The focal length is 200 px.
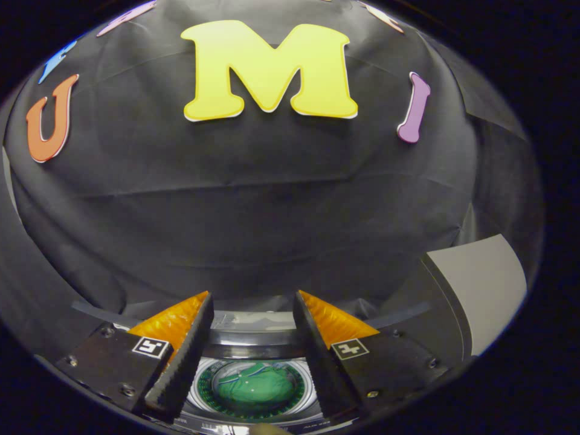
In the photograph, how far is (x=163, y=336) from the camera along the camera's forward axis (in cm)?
6.7

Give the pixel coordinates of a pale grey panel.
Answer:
(482, 284)

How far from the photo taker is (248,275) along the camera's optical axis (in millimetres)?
628

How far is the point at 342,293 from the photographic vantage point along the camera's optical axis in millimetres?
817

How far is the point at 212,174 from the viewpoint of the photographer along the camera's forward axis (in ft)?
1.28

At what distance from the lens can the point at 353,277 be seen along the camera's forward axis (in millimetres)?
753

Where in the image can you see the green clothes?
(253, 386)

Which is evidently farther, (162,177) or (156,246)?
(156,246)

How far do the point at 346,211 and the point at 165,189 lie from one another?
18.84 inches

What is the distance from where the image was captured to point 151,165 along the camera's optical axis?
1.104ft

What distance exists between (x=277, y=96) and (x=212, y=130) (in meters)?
0.15

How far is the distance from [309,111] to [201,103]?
0.22 meters

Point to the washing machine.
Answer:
(253,348)

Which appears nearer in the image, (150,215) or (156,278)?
(150,215)

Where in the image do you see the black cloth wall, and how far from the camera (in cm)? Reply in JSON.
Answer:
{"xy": [241, 217], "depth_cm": 47.5}

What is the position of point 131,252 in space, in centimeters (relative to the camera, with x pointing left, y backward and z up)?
(50.3, -46.2, -13.3)

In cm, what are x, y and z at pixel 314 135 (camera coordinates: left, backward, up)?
(-6.0, -38.9, 20.3)

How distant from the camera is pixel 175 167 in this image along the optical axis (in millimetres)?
356

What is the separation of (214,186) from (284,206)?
0.588ft

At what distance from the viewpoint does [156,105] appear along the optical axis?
0.857ft

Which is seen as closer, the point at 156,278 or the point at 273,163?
the point at 273,163
